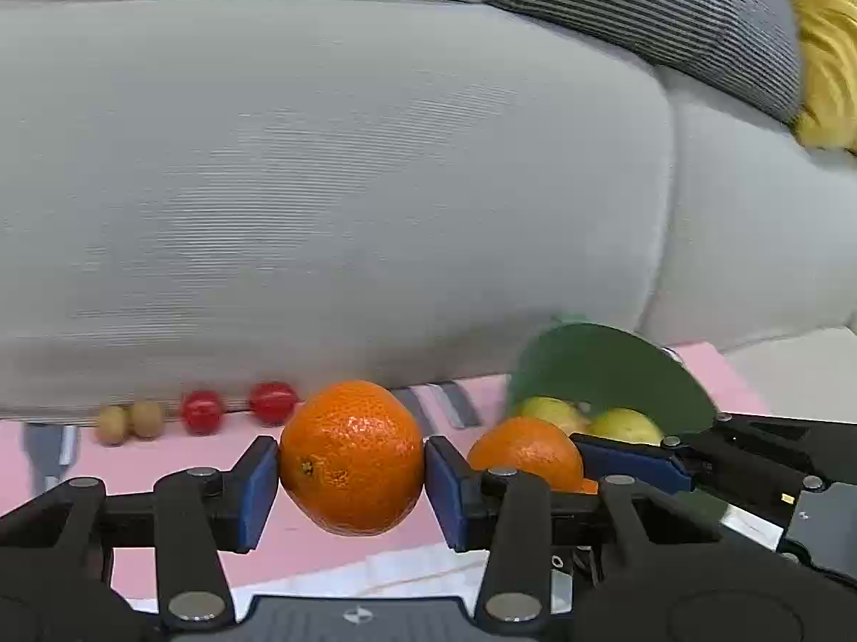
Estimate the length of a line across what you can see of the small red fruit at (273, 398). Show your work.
Physical span ≈ 3.2 cm
Edge pixels: (273, 381), (273, 425)
Span in pixels = 425 - 381 = 44 px
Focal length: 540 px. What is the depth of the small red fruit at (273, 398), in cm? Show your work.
Distance = focal length × physical span / span in pixels = 540 × 3.2 / 44 = 39.3 cm
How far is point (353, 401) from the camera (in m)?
0.140
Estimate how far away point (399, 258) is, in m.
0.379
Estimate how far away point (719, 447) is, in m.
0.145
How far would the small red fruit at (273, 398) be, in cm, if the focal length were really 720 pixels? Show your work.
Distance = focal length × physical span / span in pixels = 720 × 3.2 / 44 = 52.4 cm
